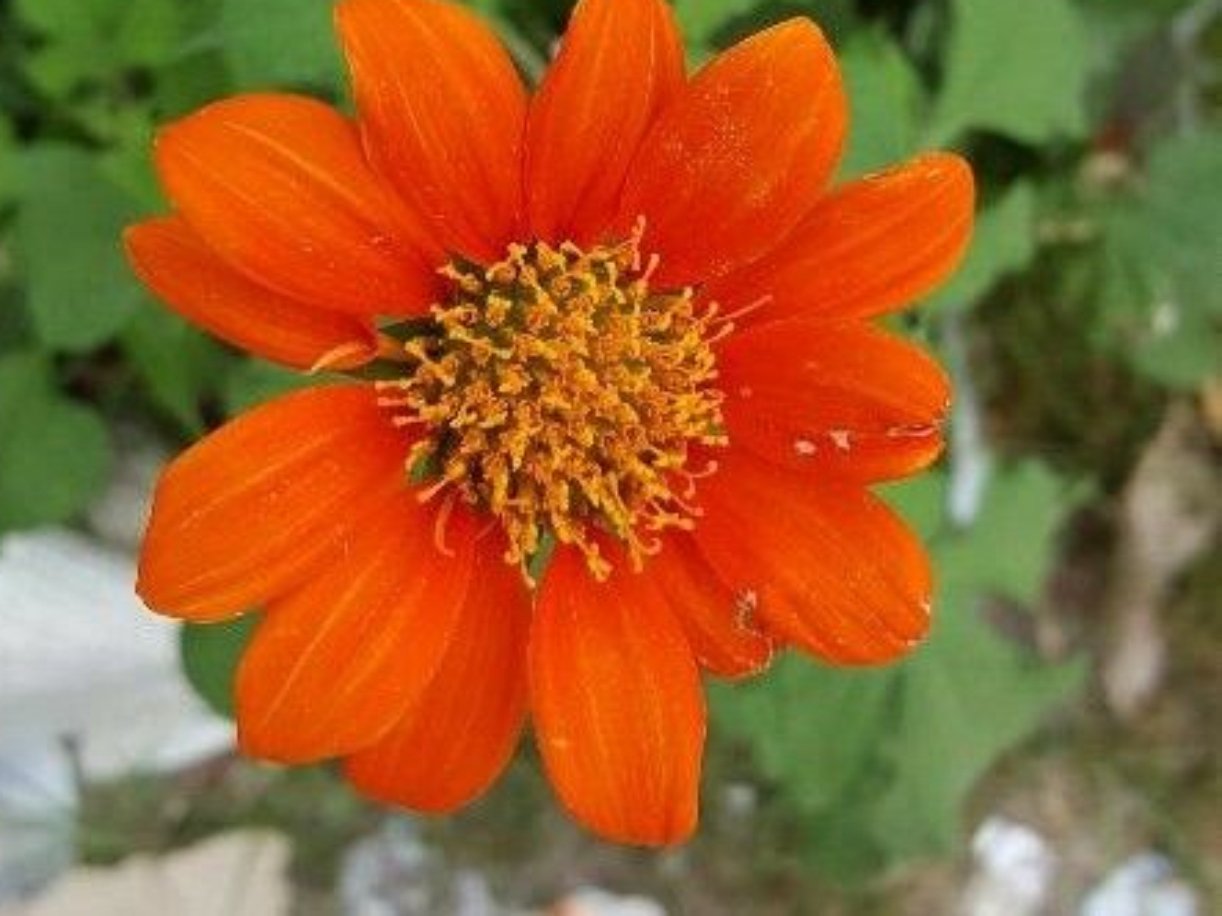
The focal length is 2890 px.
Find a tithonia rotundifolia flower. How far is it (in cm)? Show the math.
Position in the image: (550, 393)
Edge pixels: (351, 782), (790, 20)
Size in pixels = √((790 - 351)² + (782 - 20)²) = 879 px
True size ≈ 6.6 cm
Distance = focal length × true size / size in pixels = 2890 × 6.6 / 879 = 21.7 cm
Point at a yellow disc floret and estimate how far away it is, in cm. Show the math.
Position in the image: (564, 398)
Edge pixels: (428, 326), (702, 473)
Size in pixels = √((702 - 428)² + (473 - 326)²) = 311 px
True size ≈ 2.4 cm
Distance = focal length × true size / size in pixels = 2890 × 2.4 / 311 = 22.3 cm
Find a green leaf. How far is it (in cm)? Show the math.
Position in the image: (919, 704)
Edge pixels: (809, 859), (1063, 484)
Size in pixels = √((1063 - 809)² + (859 - 484)²) = 453 px
True size ≈ 4.9 cm
Distance = focal length × true size / size in pixels = 2890 × 4.9 / 453 = 31.3 cm
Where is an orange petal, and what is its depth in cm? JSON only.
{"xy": [599, 97], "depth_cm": 21.1}
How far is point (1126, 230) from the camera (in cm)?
33.9
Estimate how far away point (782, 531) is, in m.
0.222
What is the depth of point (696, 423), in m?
0.227
